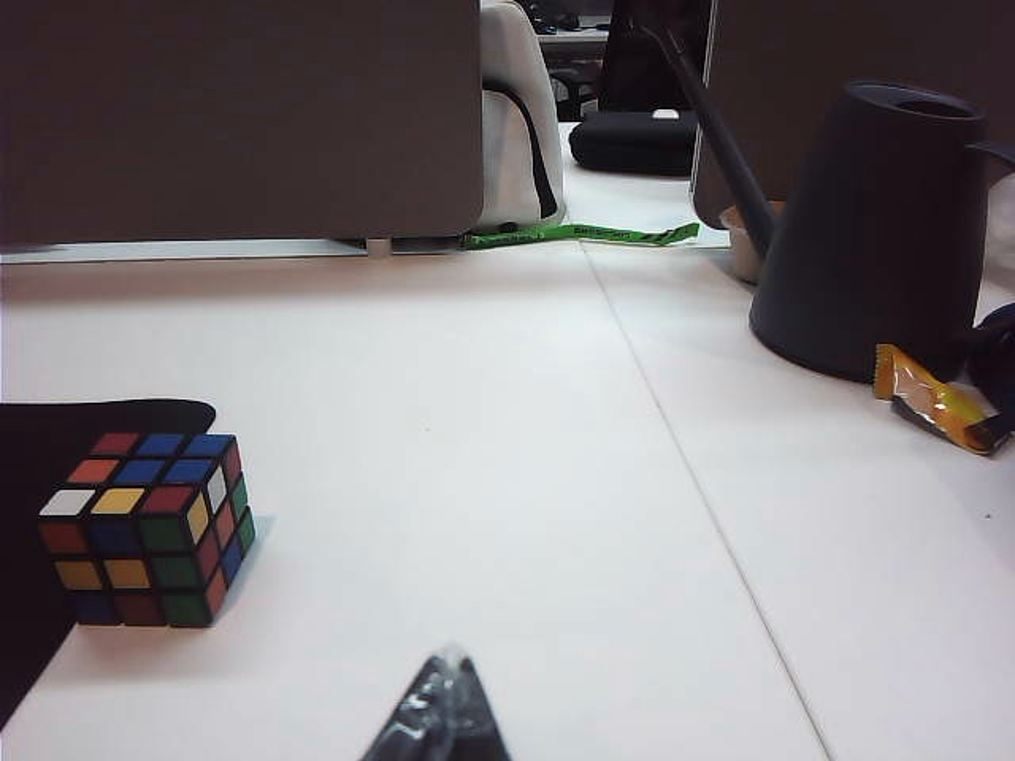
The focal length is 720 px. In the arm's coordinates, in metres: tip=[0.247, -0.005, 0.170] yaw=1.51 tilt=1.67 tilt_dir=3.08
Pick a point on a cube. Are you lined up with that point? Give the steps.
Cube: at (148, 531)
Going straight down, the gripper lands: below the image
Offset right in the image ≈ -0.135 m
Offset up in the image ≈ 0.149 m
Image right, in the arm's axes = (cos(yaw), sin(yaw)) = (cos(1.51), sin(1.51)) = (0.061, 0.998)
Image up, in the arm's axes = (-sin(yaw), cos(yaw)) = (-0.998, 0.061)
Move = offset right × image right + offset up × image up = -0.135 × (0.061, 0.998) + 0.149 × (-0.998, 0.061) = (-0.157, -0.126) m
New position = tip + move = (0.247, -0.005) + (-0.157, -0.126) = (0.090, -0.131) m
Distance to move = √((-0.157)² + (-0.126)²) = 0.201 m
Lined up (within 0.02 m)? 0.201 ≥ 0.02, so no
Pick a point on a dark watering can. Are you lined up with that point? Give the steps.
Dark watering can: at (880, 222)
Going straight down, the gripper lands: below the image
Offset right in the image ≈ 0.225 m
Offset up in the image ≈ 0.380 m
Image right, in the arm's axes = (cos(yaw), sin(yaw)) = (cos(1.51), sin(1.51)) = (0.061, 0.998)
Image up, in the arm's axes = (-sin(yaw), cos(yaw)) = (-0.998, 0.061)
Move = offset right × image right + offset up × image up = 0.225 × (0.061, 0.998) + 0.380 × (-0.998, 0.061) = (-0.366, 0.248) m
New position = tip + move = (0.247, -0.005) + (-0.366, 0.248) = (-0.119, 0.243) m
Distance to move = √((-0.366)² + 0.248²) = 0.442 m
Lined up (within 0.02 m)? 0.442 ≥ 0.02, so no
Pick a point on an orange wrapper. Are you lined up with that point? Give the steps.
Orange wrapper: at (939, 401)
Going straight down, the gripper lands: below the image
Offset right in the image ≈ 0.255 m
Offset up in the image ≈ 0.323 m
Image right, in the arm's axes = (cos(yaw), sin(yaw)) = (cos(1.51), sin(1.51)) = (0.061, 0.998)
Image up, in the arm's axes = (-sin(yaw), cos(yaw)) = (-0.998, 0.061)
Move = offset right × image right + offset up × image up = 0.255 × (0.061, 0.998) + 0.323 × (-0.998, 0.061) = (-0.307, 0.274) m
New position = tip + move = (0.247, -0.005) + (-0.307, 0.274) = (-0.060, 0.269) m
Distance to move = √((-0.307)² + 0.274²) = 0.411 m
Lined up (within 0.02 m)? 0.411 ≥ 0.02, so no
